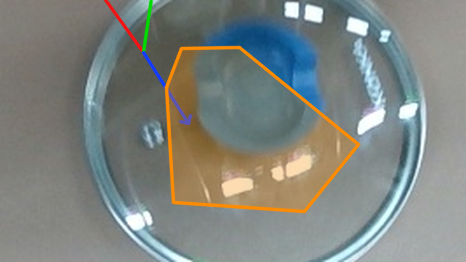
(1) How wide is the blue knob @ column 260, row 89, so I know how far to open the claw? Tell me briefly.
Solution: Roughly 5.4 cm.
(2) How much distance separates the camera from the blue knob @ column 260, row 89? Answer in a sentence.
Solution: The camera is 30.0 cm from the blue knob @ column 260, row 89.
